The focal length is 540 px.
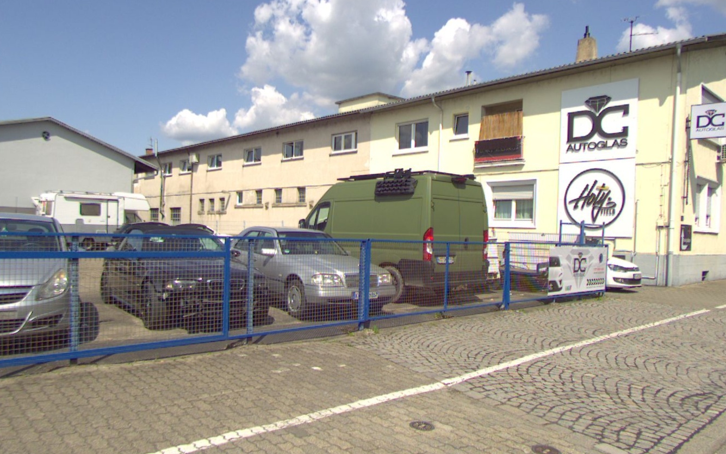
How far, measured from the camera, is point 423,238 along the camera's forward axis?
8612 mm

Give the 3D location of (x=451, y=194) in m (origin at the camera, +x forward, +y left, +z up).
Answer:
(10.78, -1.70, 0.60)

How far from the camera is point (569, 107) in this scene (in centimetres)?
2020

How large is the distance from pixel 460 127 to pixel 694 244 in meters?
9.65

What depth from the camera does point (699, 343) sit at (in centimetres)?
798

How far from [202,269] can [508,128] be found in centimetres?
1759

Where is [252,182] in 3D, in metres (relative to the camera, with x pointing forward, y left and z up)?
(33.97, 7.11, 2.72)

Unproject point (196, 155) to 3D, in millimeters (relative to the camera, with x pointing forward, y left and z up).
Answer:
(38583, 12193, 5046)

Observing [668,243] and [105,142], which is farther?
[105,142]

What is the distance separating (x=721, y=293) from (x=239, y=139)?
89.6 ft

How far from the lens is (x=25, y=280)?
524 centimetres

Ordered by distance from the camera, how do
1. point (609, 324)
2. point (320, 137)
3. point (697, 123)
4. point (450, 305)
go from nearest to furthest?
point (609, 324) < point (450, 305) < point (697, 123) < point (320, 137)

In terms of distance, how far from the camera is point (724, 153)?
2082 centimetres

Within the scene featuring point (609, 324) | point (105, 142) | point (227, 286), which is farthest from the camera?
point (105, 142)

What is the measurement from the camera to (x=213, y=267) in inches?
230

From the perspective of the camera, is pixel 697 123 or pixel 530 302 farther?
pixel 697 123

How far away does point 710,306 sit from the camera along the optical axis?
12.8 m

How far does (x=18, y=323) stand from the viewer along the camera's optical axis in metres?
4.84

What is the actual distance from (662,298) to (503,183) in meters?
9.04

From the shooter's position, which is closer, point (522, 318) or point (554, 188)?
point (522, 318)

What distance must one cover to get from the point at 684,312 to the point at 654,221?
25.4ft

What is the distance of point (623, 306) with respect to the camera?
11833 millimetres

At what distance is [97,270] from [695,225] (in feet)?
61.5
